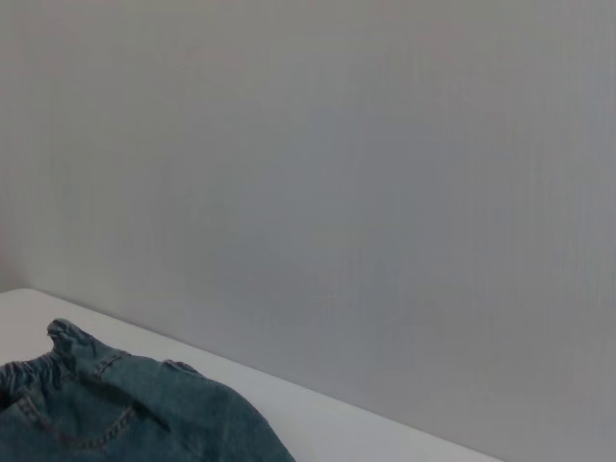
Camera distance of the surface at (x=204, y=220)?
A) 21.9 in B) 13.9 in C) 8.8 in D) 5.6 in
A) 21.9 in
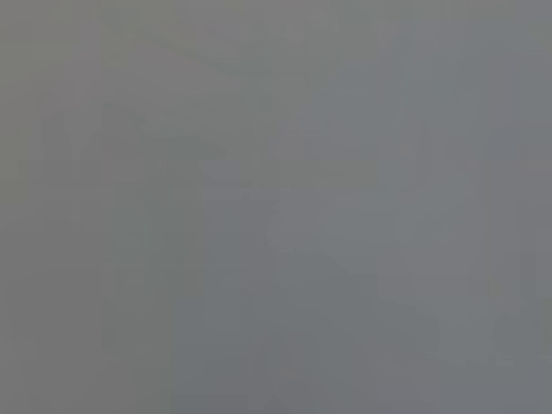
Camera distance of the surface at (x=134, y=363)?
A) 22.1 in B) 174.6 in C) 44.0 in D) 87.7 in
A) 22.1 in
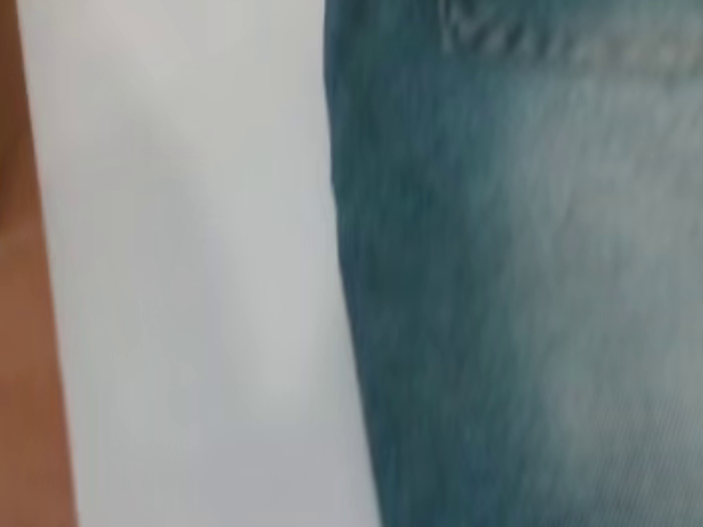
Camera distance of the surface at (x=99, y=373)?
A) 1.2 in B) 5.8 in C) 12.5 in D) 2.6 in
C) 12.5 in
